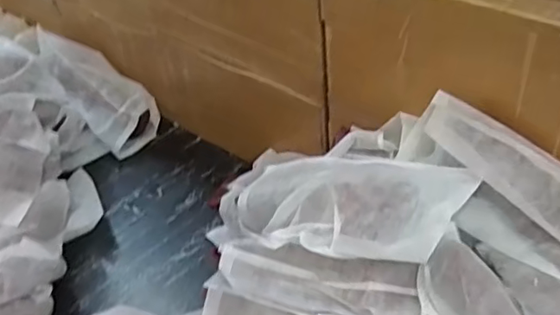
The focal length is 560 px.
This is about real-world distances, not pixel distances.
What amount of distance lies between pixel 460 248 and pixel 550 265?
3.57 inches

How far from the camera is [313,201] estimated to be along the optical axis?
0.639 metres

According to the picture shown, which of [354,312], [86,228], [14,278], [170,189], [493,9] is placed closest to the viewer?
[493,9]

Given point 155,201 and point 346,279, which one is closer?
point 346,279

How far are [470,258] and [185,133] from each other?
2.323ft

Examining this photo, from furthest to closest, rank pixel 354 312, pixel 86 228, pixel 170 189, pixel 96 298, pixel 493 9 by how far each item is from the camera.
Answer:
1. pixel 170 189
2. pixel 86 228
3. pixel 96 298
4. pixel 354 312
5. pixel 493 9

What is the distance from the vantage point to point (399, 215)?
57.0cm

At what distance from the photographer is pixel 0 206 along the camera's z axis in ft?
2.613

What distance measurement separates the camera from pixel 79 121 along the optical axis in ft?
3.472

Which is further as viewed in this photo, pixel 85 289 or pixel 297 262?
pixel 85 289

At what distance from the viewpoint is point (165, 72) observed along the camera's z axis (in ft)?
3.531

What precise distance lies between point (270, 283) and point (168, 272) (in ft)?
0.878

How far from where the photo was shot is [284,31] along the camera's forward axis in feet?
2.487

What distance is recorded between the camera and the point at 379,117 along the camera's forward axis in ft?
2.450

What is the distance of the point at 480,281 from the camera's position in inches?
21.58

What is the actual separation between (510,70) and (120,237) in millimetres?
655

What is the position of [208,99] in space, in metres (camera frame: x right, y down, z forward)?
(-0.129, -0.104, 1.013)

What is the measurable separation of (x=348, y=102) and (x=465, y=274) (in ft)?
0.989

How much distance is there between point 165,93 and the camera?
1135 mm

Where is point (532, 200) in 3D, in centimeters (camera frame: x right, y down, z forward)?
(25.1, 4.2, 55.5)

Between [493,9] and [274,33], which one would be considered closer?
[493,9]

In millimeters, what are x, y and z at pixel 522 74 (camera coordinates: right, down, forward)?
(245, -83, 566)

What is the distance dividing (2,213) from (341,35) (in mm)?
535
